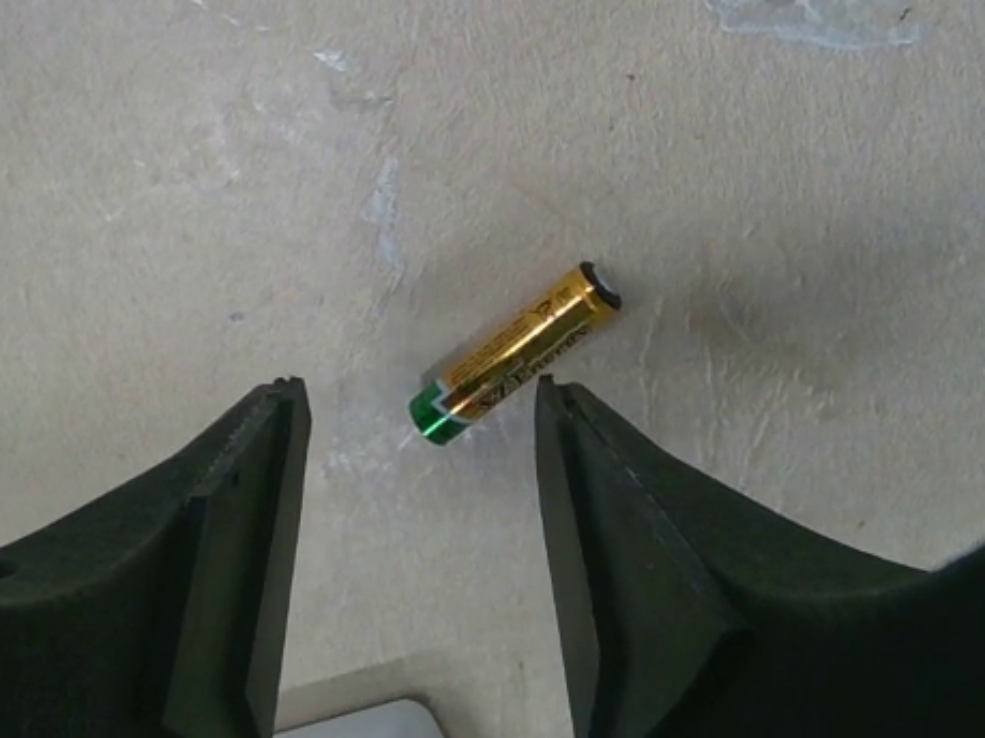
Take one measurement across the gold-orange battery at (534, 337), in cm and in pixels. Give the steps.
Actual span ≈ 4.2 cm
Endpoints: (417, 428), (604, 284)
Span in pixels = √((604 − 417)² + (428 − 284)²) = 236 px
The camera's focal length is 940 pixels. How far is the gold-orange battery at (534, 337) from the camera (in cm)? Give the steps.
Depth = focal length × actual span ÷ span in pixels = 940 × 4.2 ÷ 236 = 16.7 cm
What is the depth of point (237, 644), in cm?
10.8
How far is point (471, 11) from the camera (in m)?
0.16
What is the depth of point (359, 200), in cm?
16.8
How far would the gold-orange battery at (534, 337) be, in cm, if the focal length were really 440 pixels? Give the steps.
Depth = focal length × actual span ÷ span in pixels = 440 × 4.2 ÷ 236 = 7.8 cm
